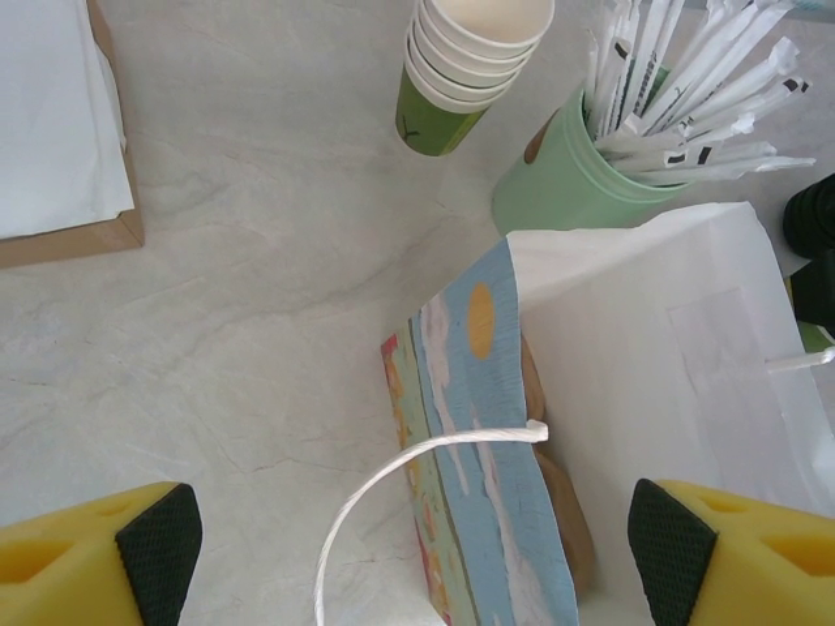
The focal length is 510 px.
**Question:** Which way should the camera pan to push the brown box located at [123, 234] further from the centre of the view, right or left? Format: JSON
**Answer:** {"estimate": "right"}

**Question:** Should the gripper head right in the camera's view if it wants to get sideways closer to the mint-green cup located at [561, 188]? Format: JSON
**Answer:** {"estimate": "yes"}

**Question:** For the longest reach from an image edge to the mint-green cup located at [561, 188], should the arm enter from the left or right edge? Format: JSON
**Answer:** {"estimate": "left"}

